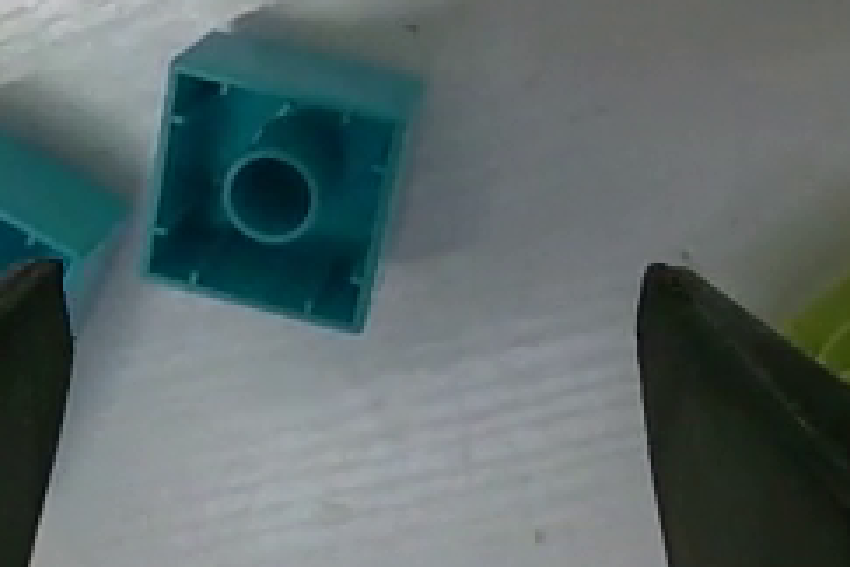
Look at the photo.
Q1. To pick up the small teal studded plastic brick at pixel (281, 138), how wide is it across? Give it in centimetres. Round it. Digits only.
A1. 3

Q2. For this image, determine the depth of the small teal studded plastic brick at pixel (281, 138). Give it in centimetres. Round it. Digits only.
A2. 18

